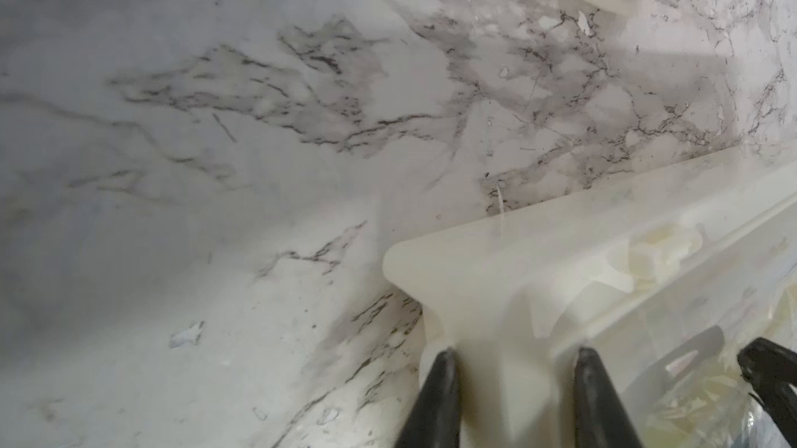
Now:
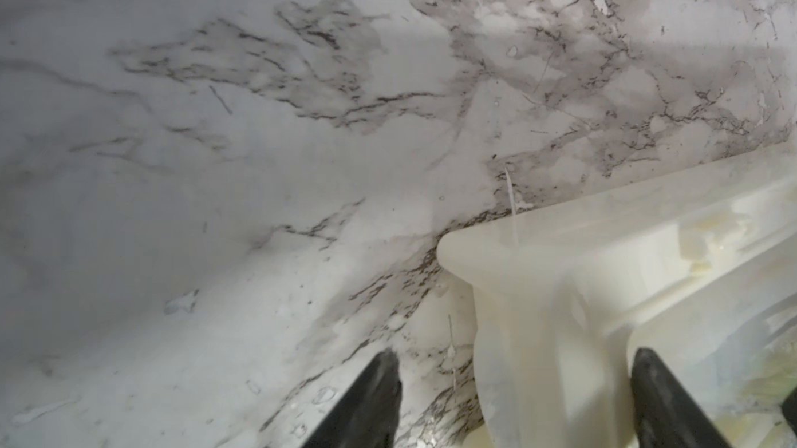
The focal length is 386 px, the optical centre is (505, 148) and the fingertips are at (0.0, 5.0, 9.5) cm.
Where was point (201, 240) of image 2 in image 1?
[205, 270]
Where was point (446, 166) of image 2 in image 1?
[442, 186]
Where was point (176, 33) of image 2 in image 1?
[177, 60]
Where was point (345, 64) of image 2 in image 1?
[347, 89]
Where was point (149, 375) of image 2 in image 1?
[155, 411]
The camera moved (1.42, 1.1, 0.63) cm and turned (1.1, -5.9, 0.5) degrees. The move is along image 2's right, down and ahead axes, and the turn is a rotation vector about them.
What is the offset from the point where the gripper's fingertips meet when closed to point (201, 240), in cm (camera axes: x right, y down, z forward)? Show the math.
Match in image 1: (205, 270)
Lens distortion: small
Corrected for the turn = (205, 270) rotated by (-1.1, 5.9, -0.5) degrees = (264, 272)
Parallax in x = 264 - 201 = 63 px
Pixels from centre = 264 - 505 = -241 px
Depth = (focal length * move right - pixels from centre * move ahead) / parallax = (386 * 1.42 - (-241) * 0.63) / 63 = (548.12 - (-151.83)) / 63 = 699.95 / 63 = 11.1 cm
Right of the camera: about -8.8 cm
Down from the camera: about 2.5 cm
Offset = (right, down, depth) - fingertips = (-8.8, 2.5, 11.1) - (0.0, 5.0, 9.5) = (-8.8, -2.5, 1.6) cm
Would closing now pinch that exact spot? no
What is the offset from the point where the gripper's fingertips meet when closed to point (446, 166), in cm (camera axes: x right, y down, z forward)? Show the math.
Match in image 1: (442, 186)
Lens distortion: small
Corrected for the turn = (442, 186) rotated by (-1.1, 5.9, -0.5) degrees = (483, 193)
Parallax in x = 483 - 446 = 37 px
Pixels from centre = 483 - 505 = -22 px
Depth = (focal length * move right - pixels from centre * move ahead) / parallax = (386 * 1.42 - (-22) * 0.63) / 37 = (548.12 - (-13.86)) / 37 = 561.98 / 37 = 15.2 cm
Right of the camera = (x - centre x) * depth / focal length = (446 - 505) * 15.2 / 386 = -2.3 cm
Down from the camera = (y - centre y) * depth / focal length = (166 - 148) * 15.2 / 386 = 0.7 cm
Offset = (right, down, depth) - fingertips = (-2.3, 0.7, 15.2) - (0.0, 5.0, 9.5) = (-2.3, -4.3, 5.7) cm
Would closing now pinch that exact spot? no
